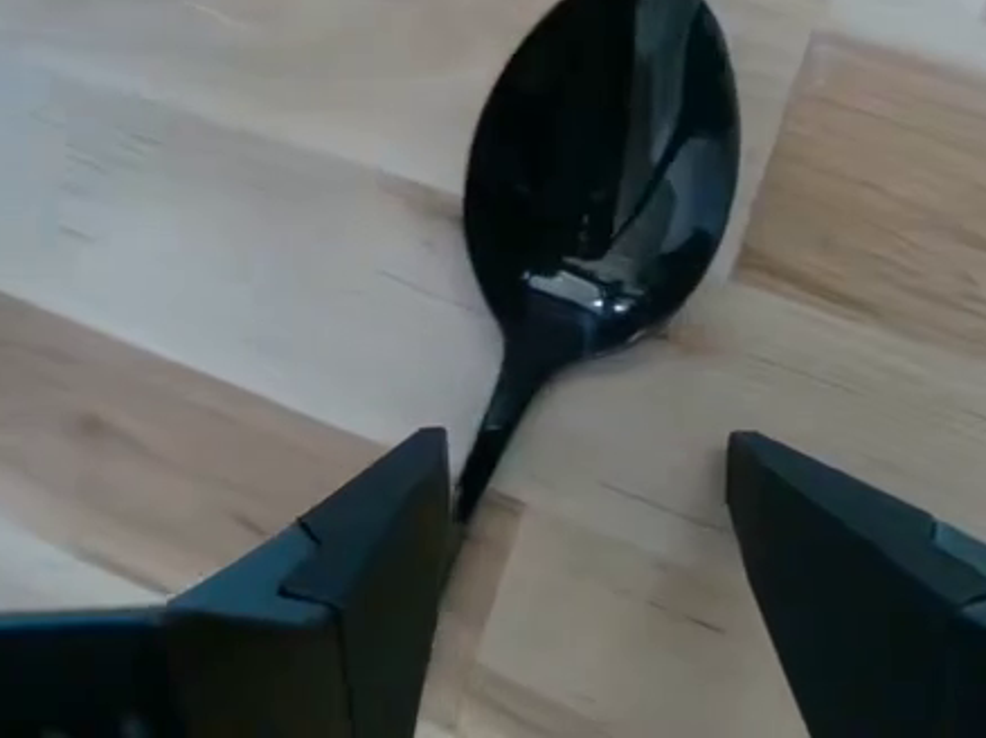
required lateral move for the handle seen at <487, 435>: Left
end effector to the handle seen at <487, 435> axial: 0.007 m
